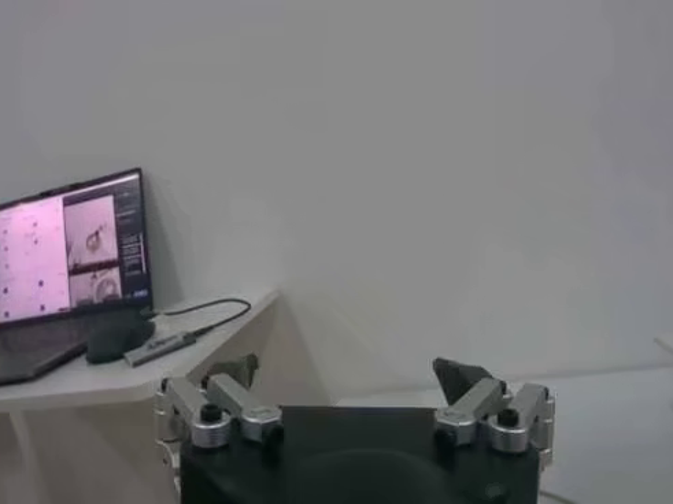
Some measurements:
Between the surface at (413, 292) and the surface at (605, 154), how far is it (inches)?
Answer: 13.3 in
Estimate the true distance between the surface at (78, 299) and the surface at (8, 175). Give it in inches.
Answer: 13.7 in
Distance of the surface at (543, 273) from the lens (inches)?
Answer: 26.7 in
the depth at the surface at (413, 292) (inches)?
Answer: 28.8 in
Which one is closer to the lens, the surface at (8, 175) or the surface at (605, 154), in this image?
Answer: the surface at (605, 154)
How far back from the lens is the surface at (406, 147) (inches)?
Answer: 28.2 in
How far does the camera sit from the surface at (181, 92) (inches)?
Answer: 32.2 in
